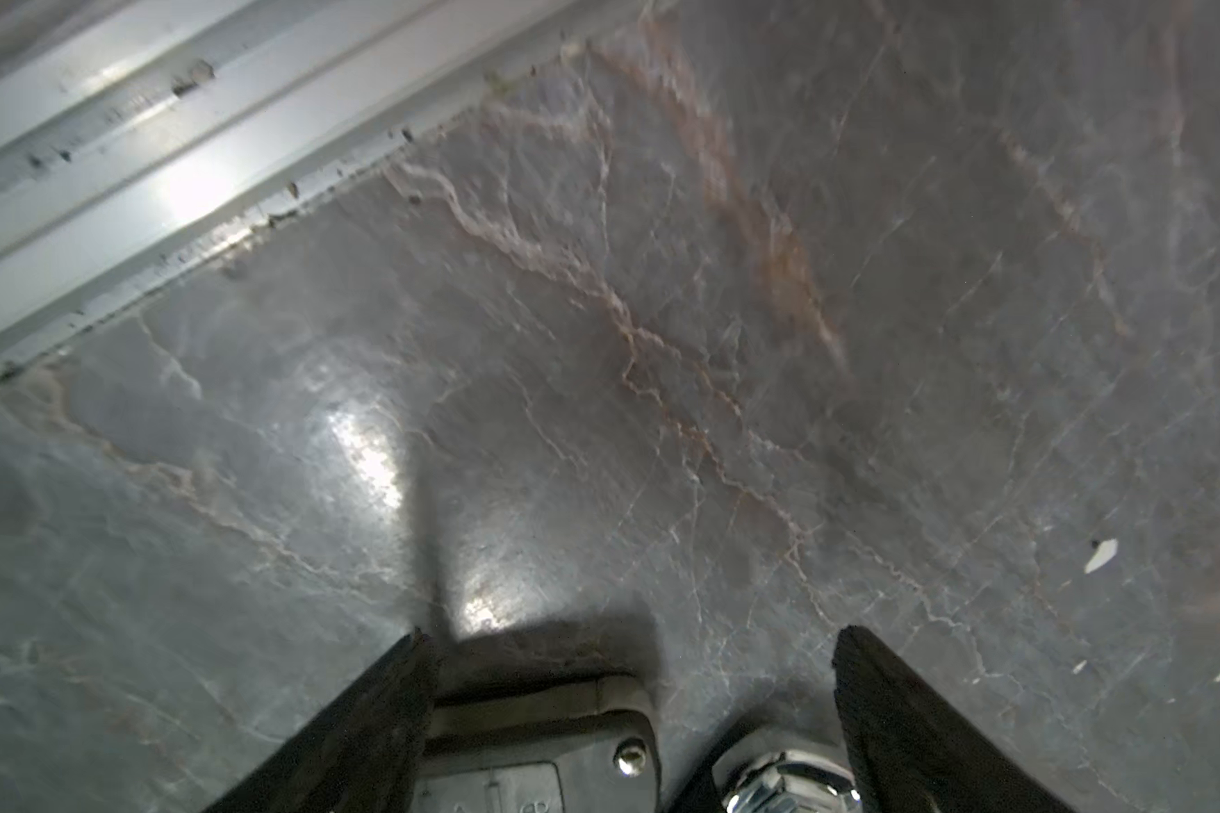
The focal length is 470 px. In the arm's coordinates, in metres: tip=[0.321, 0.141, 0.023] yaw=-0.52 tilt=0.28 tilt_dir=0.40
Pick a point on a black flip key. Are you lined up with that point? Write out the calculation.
Black flip key: pixel (533, 758)
Where the gripper would land: (627, 624)
Error right in the picture ≈ -0.021 m
Error up in the picture ≈ -0.014 m
Picture right, in the arm's axes = (cos(yaw), sin(yaw)) = (cos(-0.52), sin(-0.52)) = (0.868, -0.497)
Picture up, in the arm's axes = (-sin(yaw), cos(yaw)) = (0.497, 0.868)
Move = error right × picture right + error up × picture up = -0.021 × (0.868, -0.497) + (-0.014) × (0.497, 0.868) = (-0.025, -0.002) m
Target = tip + move = (0.321, 0.141) + (-0.025, -0.002) = (0.296, 0.139) m
Distance to move = √((-0.025)² + (-0.002)²) = 0.025 m
Lined up (within 0.02 m)? 0.025 ≥ 0.02, so no
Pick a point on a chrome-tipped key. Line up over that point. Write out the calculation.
Chrome-tipped key: pixel (785, 787)
Where the gripper would land: (627, 624)
Error right in the picture ≈ 0.035 m
Error up in the picture ≈ -0.037 m
Picture right, in the arm's axes = (cos(yaw), sin(yaw)) = (cos(-0.52), sin(-0.52)) = (0.868, -0.497)
Picture up, in the arm's axes = (-sin(yaw), cos(yaw)) = (0.497, 0.868)
Move = error right × picture right + error up × picture up = 0.035 × (0.868, -0.497) + (-0.037) × (0.497, 0.868) = (0.012, -0.050) m
Target = tip + move = (0.321, 0.141) + (0.012, -0.050) = (0.333, 0.091) m
Distance to move = √(0.012² + (-0.050)²) = 0.051 m
Lined up to begin with (within 0.02 m)? 0.051 ≥ 0.02, so no
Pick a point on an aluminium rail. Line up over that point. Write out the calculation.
Aluminium rail: pixel (151, 181)
Where the gripper would land: (627, 624)
Error right in the picture ≈ -0.074 m
Error up in the picture ≈ 0.085 m
Picture right, in the arm's axes = (cos(yaw), sin(yaw)) = (cos(-0.52), sin(-0.52)) = (0.868, -0.497)
Picture up, in the arm's axes = (-sin(yaw), cos(yaw)) = (0.497, 0.868)
Move = error right × picture right + error up × picture up = -0.074 × (0.868, -0.497) + 0.085 × (0.497, 0.868) = (-0.022, 0.111) m
Target = tip + move = (0.321, 0.141) + (-0.022, 0.111) = (0.299, 0.252) m
Distance to move = √((-0.022)² + 0.111²) = 0.113 m
Lined up to begin with (within 0.02 m)? 0.113 ≥ 0.02, so no
